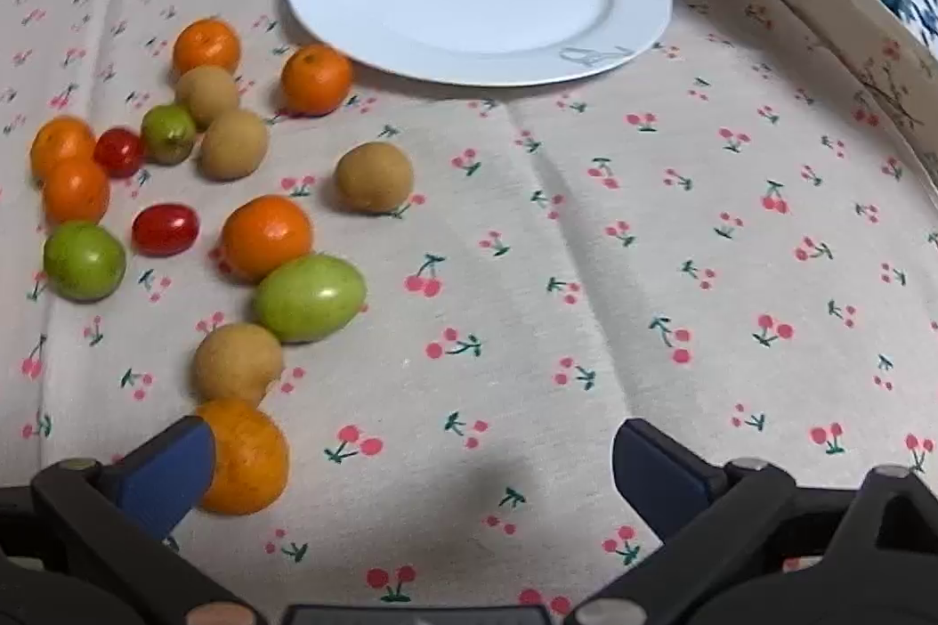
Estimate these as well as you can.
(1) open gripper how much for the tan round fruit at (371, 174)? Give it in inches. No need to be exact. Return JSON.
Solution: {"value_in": 1}
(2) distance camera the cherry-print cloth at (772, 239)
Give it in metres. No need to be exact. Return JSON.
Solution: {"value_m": 0.24}
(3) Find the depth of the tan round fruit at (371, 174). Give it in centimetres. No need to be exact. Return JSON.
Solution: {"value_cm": 24}
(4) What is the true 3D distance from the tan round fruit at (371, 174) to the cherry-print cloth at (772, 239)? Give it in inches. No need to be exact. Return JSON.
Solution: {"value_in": 6}
